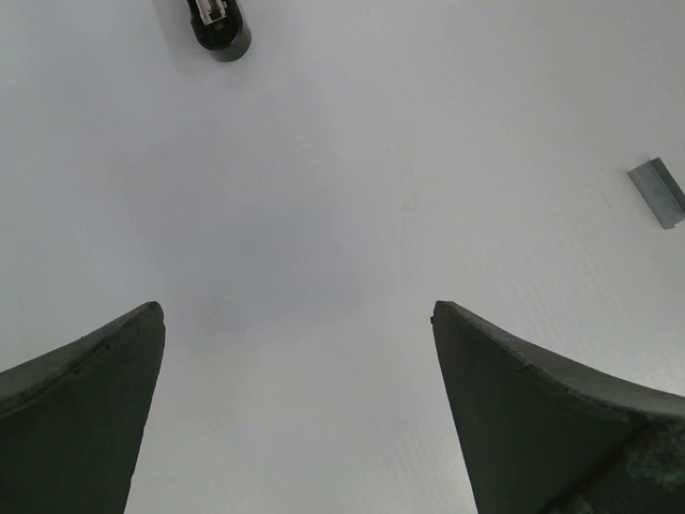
Q1. How far away does the spot at (x=441, y=261) sit from the point where this was shot? A rough figure will do. Tell me briefly.
A1. About 10in from the camera.

Q2. I want to know how far the spot at (x=505, y=147) is from the camera. A rough figure will do. Tell me briefly.
A2. The spot at (x=505, y=147) sits about 10in away.

Q3. Estimate how far from the lens the spot at (x=8, y=263) is. A rough figure will do. Tell me briefly.
A3. Somewhere near 11in.

Q4. Has the spot at (x=20, y=201) got more than 6in of space between it and the camera?
A4. Yep

Q5. Tell me the distance from the viewpoint to the spot at (x=82, y=283). A rough figure will do. Tell me briefly.
A5. Maybe 10in.

Q6. What depth does the camera see the spot at (x=195, y=223) at? A rough figure will do. Tell me briefly.
A6. The spot at (x=195, y=223) sits about 10in away.

